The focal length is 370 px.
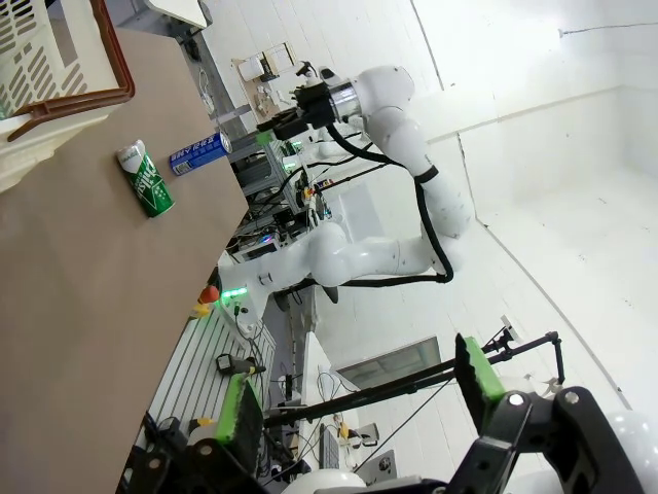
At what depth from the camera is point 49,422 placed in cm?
27.9

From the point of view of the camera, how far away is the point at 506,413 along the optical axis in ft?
0.286

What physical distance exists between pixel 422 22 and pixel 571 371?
12.809 ft

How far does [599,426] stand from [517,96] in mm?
4976

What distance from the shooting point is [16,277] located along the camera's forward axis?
0.299 metres

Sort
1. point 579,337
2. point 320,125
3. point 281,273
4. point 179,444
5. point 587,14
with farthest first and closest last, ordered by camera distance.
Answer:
point 587,14
point 579,337
point 281,273
point 320,125
point 179,444

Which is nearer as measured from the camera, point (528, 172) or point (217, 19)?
point (217, 19)

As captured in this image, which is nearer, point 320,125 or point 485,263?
point 320,125

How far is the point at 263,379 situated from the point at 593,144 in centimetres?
541.9

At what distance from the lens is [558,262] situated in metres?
3.504

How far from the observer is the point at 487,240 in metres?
4.367

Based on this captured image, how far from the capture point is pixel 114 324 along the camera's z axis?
0.441 meters

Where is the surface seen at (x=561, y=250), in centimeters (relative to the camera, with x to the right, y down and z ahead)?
(261.4, -4.3, 362.4)

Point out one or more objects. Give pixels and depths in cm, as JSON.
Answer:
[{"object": "white wall", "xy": [535, 154], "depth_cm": 436.3}]

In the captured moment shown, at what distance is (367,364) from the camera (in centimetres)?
120.3

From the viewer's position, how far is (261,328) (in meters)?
1.206

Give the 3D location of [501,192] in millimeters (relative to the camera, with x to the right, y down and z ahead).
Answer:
(2352, -839, 4679)

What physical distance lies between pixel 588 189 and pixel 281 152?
4.260 m
